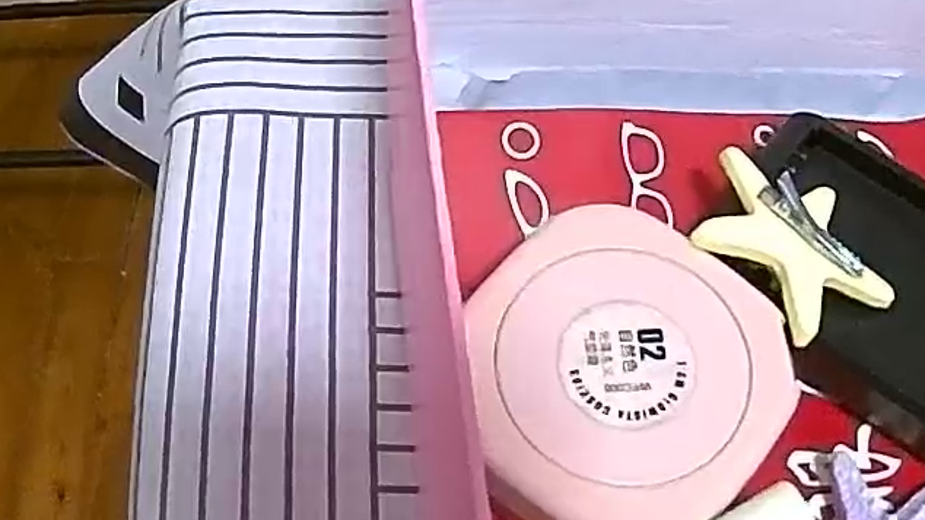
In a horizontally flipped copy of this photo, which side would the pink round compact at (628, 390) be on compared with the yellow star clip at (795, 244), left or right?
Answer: right
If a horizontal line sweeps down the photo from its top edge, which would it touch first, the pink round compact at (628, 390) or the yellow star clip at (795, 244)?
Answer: the yellow star clip
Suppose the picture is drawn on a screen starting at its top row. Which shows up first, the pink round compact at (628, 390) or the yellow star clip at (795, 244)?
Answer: the yellow star clip
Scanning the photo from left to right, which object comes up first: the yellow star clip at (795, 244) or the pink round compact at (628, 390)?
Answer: the pink round compact
